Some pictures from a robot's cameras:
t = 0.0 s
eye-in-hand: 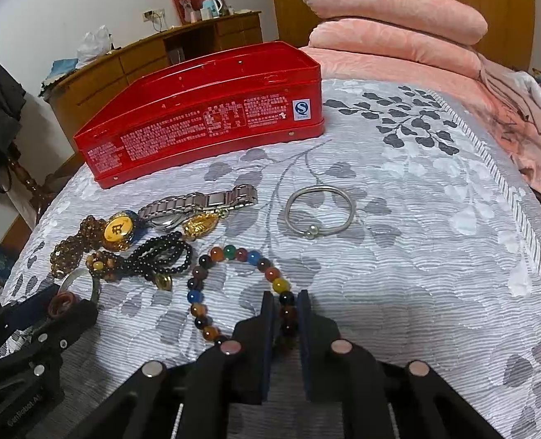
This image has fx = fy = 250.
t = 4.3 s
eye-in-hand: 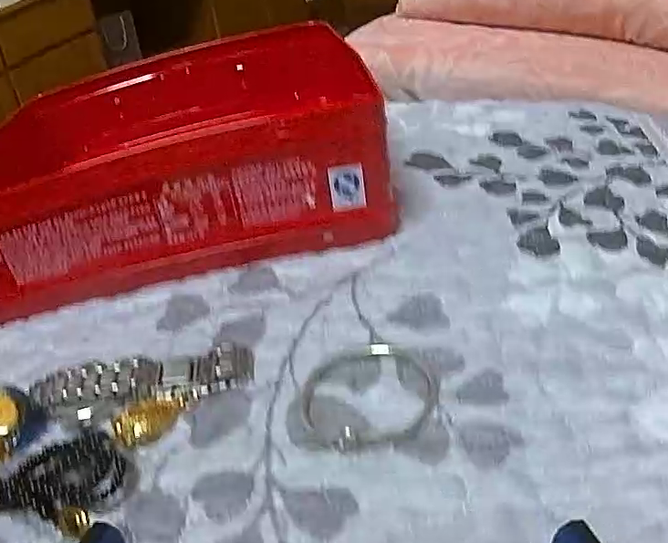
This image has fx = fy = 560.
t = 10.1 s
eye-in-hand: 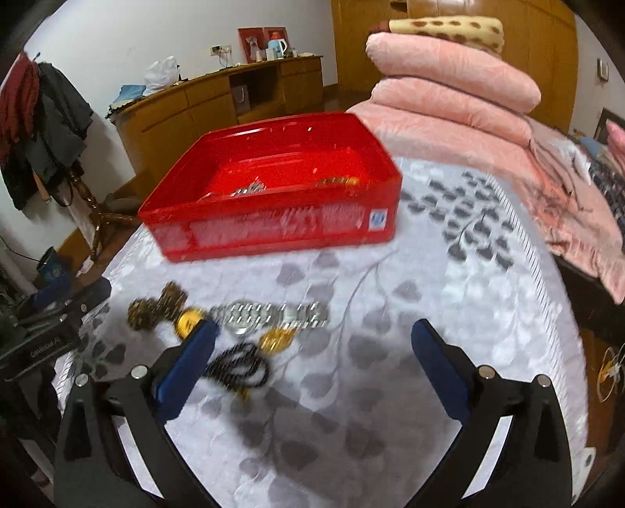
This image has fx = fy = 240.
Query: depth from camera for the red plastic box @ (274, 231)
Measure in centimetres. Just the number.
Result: 20.2
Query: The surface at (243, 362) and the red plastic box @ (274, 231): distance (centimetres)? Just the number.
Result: 10.9
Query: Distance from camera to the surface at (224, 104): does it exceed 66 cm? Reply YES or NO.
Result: YES
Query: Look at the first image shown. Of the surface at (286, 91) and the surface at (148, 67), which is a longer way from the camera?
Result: surface at (148, 67)
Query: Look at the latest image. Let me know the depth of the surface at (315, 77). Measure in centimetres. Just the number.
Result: 208.7
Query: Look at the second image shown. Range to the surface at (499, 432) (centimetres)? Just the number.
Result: 16.5
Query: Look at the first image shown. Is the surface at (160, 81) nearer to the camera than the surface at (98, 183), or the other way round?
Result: surface at (98, 183)
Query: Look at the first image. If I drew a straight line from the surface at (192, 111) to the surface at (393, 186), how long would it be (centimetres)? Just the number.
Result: 16.9
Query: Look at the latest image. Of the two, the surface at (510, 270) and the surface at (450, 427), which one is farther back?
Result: surface at (510, 270)
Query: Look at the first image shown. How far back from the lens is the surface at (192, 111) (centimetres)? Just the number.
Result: 19.1
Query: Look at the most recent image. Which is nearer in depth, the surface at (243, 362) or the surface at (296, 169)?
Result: surface at (243, 362)
